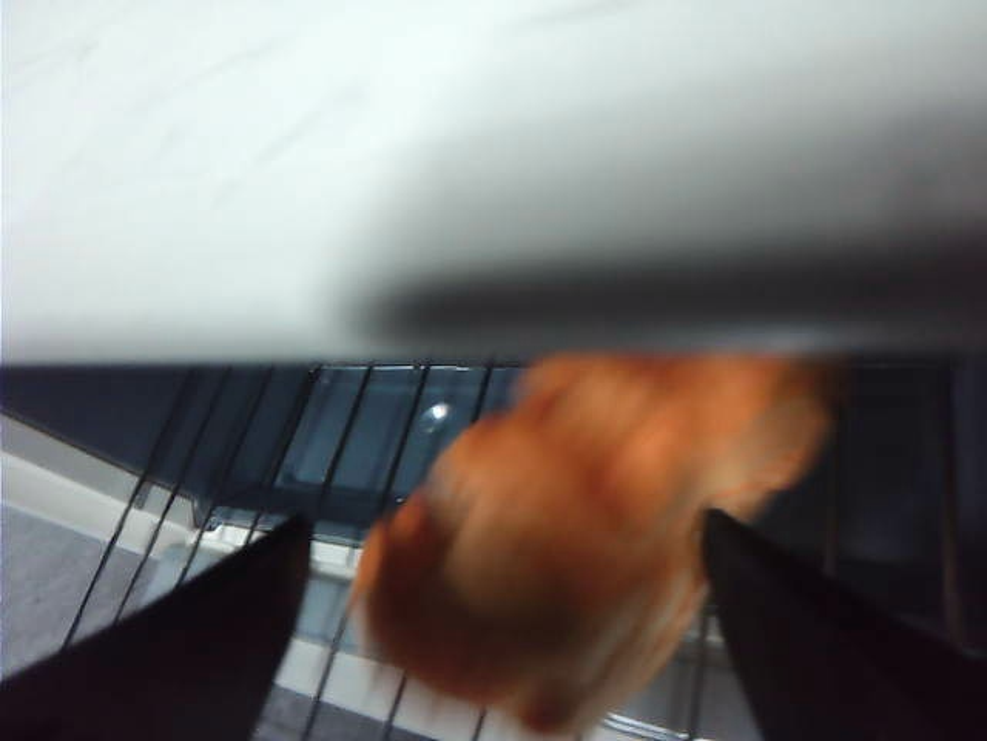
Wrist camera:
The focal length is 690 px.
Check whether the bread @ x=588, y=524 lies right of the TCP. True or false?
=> true
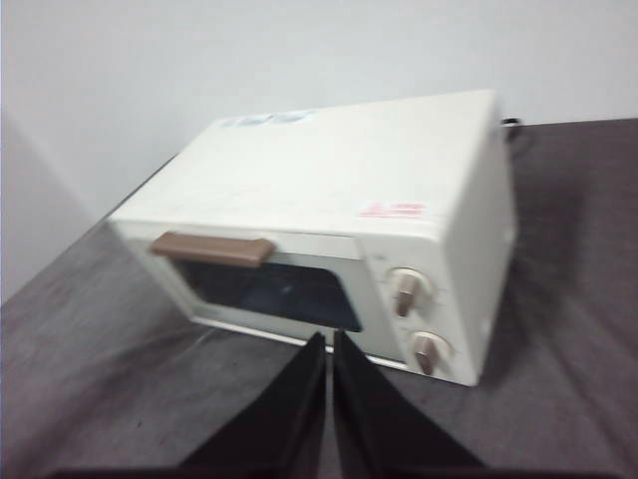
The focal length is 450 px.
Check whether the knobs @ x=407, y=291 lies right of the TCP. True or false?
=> true
